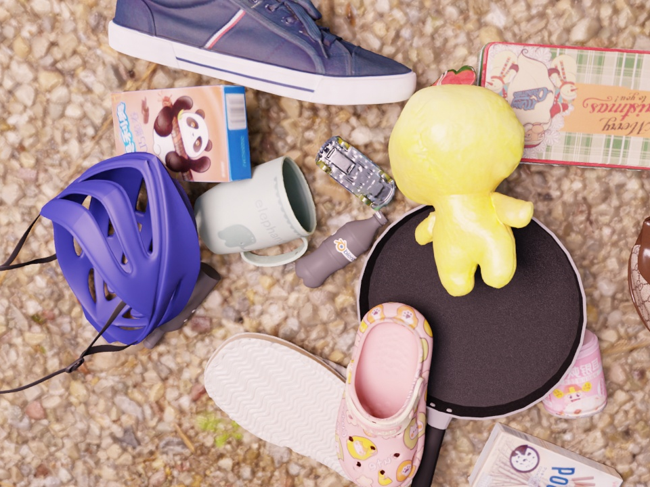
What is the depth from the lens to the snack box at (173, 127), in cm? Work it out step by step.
Opposite edges: (113, 132), (248, 132)
Actual span across the line of sight: about 13.0 cm
Apparent span = 248 - 113 = 135 px
Focal length: about 620 px
Distance = focal length * actual span / apparent span = 620 * 13.0 / 135 = 59.7 cm
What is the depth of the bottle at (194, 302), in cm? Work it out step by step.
Opposite edges: (212, 267), (150, 348)
Actual span across the line of sight: about 11.1 cm
Apparent span = sqrt((212 - 150)^2 + (348 - 267)^2) = 102 px
Distance = focal length * actual span / apparent span = 620 * 11.1 / 102 = 67.5 cm
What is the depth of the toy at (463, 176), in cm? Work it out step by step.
Opposite edges: (428, 86), (469, 293)
Actual span across the line of sight: about 19.1 cm
Apparent span = sqrt((469 - 428)^2 + (293 - 86)^2) = 211 px
Distance = focal length * actual span / apparent span = 620 * 19.1 / 211 = 56.1 cm
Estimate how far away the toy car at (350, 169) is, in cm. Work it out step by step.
Opposite edges: (322, 145), (391, 200)
Actual span across the line of sight: about 9.1 cm
Apparent span = sqrt((391 - 322)^2 + (200 - 145)^2) = 88 px
Distance = focal length * actual span / apparent span = 620 * 9.1 / 88 = 64.1 cm
